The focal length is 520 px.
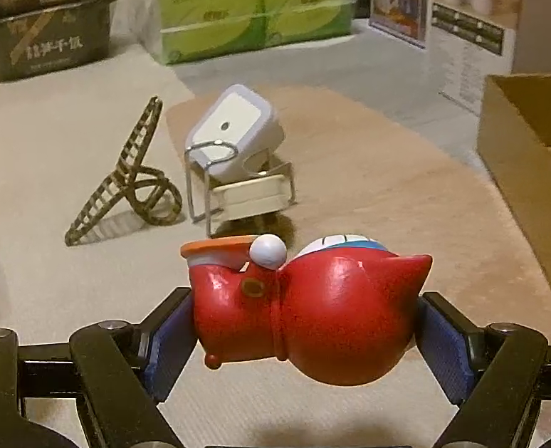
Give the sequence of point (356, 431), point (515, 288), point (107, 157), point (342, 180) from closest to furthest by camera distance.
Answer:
point (356, 431) → point (515, 288) → point (342, 180) → point (107, 157)

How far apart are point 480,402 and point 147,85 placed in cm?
53.3

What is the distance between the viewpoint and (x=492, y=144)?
361mm

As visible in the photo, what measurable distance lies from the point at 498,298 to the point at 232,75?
0.392 meters

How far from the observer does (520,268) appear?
0.286m

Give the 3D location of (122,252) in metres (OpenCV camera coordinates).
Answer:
(-0.094, 0.018, 0.317)

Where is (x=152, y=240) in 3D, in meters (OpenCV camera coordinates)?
(-0.076, 0.011, 0.326)

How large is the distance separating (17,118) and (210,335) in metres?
0.469

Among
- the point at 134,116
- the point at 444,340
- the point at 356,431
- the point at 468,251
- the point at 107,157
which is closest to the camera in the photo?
the point at 444,340

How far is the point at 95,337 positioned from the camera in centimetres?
9.3

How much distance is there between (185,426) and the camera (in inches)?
8.54

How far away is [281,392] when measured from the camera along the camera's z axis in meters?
0.231

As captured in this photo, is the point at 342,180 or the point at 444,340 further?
the point at 342,180

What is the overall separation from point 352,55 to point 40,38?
0.386 meters

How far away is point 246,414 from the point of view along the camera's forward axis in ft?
0.728

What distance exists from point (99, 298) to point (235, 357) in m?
0.180

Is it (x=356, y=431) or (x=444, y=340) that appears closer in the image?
(x=444, y=340)

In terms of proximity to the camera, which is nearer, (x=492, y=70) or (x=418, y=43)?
(x=492, y=70)

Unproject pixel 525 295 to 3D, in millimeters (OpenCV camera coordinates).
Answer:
(136, 42, 269)

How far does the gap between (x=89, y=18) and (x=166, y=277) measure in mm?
452

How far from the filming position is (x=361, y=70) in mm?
561

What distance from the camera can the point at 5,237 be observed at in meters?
0.332

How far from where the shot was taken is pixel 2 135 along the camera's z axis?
46.7 centimetres
